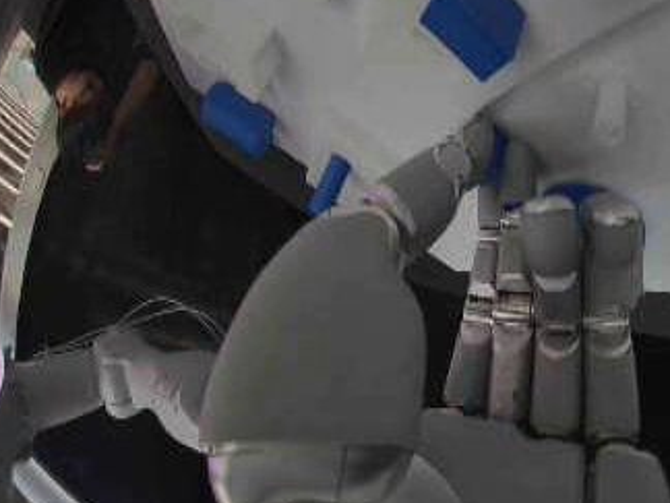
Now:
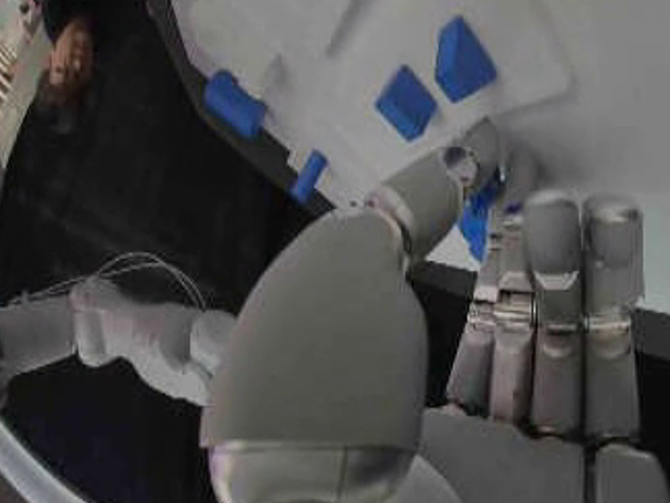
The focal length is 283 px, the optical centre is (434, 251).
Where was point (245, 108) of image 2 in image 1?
[245, 118]
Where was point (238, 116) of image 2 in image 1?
[240, 130]
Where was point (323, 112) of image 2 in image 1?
[340, 101]
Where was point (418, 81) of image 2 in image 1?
out of view
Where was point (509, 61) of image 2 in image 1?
out of view
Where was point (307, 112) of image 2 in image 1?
[319, 108]
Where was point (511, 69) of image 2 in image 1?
out of view
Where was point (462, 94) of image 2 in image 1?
out of view
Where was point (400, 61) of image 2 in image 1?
out of view
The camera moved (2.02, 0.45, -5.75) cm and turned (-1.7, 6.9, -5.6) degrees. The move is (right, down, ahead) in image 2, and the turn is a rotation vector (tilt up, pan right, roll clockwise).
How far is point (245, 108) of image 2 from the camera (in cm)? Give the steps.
Match in image 1: (245, 118)
Lens distortion: too large to triangulate
Estimated depth ≈ 23.2 cm
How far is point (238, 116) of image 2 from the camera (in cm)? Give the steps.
Match in image 1: (240, 130)
Lens distortion: too large to triangulate
Estimated depth ≈ 23.1 cm
